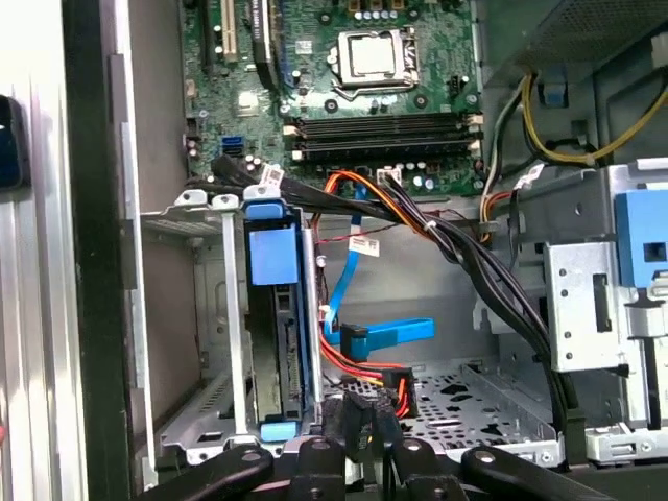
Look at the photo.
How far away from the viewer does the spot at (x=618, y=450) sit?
19.1 centimeters
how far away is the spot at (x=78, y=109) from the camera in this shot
17.9 centimeters
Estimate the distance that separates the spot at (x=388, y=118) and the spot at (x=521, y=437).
24.6 centimeters
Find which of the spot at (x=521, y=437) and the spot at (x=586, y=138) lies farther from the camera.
the spot at (x=586, y=138)
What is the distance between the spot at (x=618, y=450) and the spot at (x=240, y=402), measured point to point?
18.0 centimeters
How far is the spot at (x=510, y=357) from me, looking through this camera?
32.8 centimeters
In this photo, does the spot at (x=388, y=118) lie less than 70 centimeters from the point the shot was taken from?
yes
